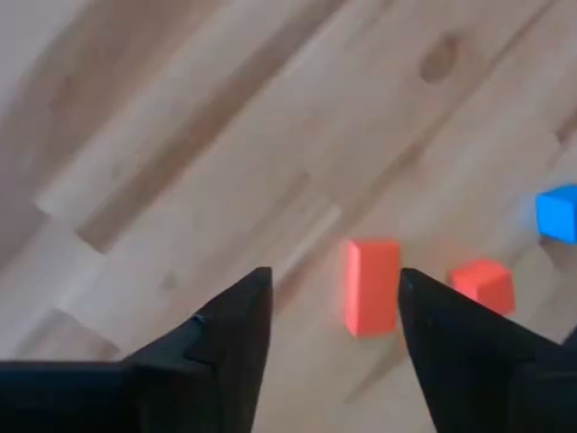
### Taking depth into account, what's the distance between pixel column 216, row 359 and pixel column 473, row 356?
I get 44 millimeters.

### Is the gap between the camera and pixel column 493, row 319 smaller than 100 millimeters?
yes

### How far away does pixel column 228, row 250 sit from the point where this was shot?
The camera is 233 millimeters from pixel column 228, row 250.

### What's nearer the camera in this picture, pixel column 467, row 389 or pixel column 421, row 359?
Pixel column 467, row 389 is in front.

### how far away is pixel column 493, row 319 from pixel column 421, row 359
My estimate is 23 millimeters.

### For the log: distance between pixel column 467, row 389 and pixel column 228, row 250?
Roughly 178 millimeters in a straight line.

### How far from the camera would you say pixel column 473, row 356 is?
67 millimeters, roughly.

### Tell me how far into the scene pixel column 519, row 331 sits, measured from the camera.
The depth is 68 millimeters.

